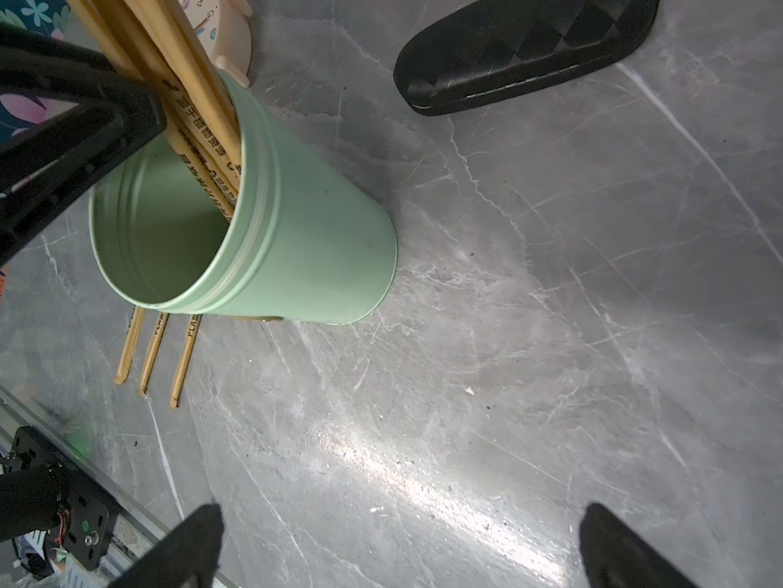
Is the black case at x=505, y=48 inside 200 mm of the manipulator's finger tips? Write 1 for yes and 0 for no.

0

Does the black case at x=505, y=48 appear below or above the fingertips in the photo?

above

